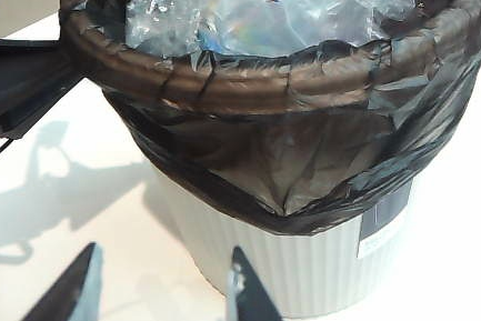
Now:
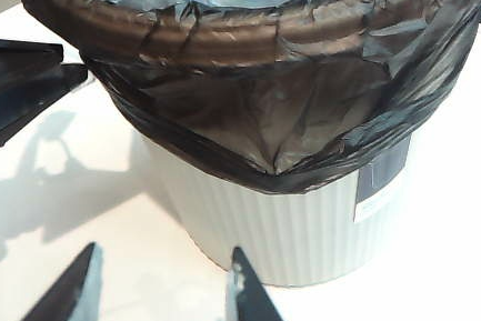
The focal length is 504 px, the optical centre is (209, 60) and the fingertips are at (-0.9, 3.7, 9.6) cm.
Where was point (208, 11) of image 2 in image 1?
[223, 60]
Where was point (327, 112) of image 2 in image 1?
[335, 158]
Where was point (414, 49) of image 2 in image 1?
[417, 103]
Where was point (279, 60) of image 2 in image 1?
[289, 110]
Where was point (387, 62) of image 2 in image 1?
[391, 115]
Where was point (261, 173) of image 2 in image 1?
[271, 214]
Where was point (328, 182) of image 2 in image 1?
[334, 225]
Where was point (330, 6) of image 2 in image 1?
[338, 61]
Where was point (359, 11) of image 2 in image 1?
[365, 67]
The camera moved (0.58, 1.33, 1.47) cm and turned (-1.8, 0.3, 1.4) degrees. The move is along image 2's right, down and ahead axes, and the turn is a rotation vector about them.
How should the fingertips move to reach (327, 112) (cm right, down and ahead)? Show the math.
Match in image 1: (335, 158)
Lens distortion: small
With the camera's turn undone = (335, 158) rotated by (1.8, -0.3, -1.4) degrees = (334, 139)
Shift in y = 139 - 112 = 27 px
Pixels from centre = 139 - 60 = 79 px
Depth = (focal length * move down - pixels from centre * move ahead) / shift = (504 * 1.33 - 79 * 1.47) / 27 = (670.32 - 116.13) / 27 = 554.19 / 27 = 20.5 cm
Right of the camera = (x - centre x) * depth / focal length = (327 - 209) * 20.5 / 504 = 4.8 cm
Down from the camera = (y - centre y) * depth / focal length = (112 - 60) * 20.5 / 504 = 2.1 cm
From the fingertips = (right, down, depth) - fingertips = (4.8, 2.1, 20.5) - (-0.9, 3.7, 9.6) = (5.7, -1.6, 10.9) cm
Between the fingers? no
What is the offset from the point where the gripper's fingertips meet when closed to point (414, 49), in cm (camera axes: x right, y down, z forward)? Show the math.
Match in image 1: (417, 103)
Lens distortion: small
With the camera's turn undone = (417, 103) rotated by (1.8, -0.3, -1.4) degrees = (414, 82)
Shift in y = 82 - 49 = 33 px
Pixels from centre = 82 - 60 = 22 px
Depth = (focal length * move down - pixels from centre * move ahead) / shift = (504 * 1.33 - 22 * 1.47) / 33 = (670.32 - 32.34) / 33 = 637.98 / 33 = 19.3 cm
Right of the camera = (x - centre x) * depth / focal length = (414 - 209) * 19.3 / 504 = 7.9 cm
Down from the camera = (y - centre y) * depth / focal length = (49 - 60) * 19.3 / 504 = -0.4 cm
From the fingertips = (right, down, depth) - fingertips = (7.9, -0.4, 19.3) - (-0.9, 3.7, 9.6) = (8.8, -4.1, 9.7) cm
Between the fingers? no
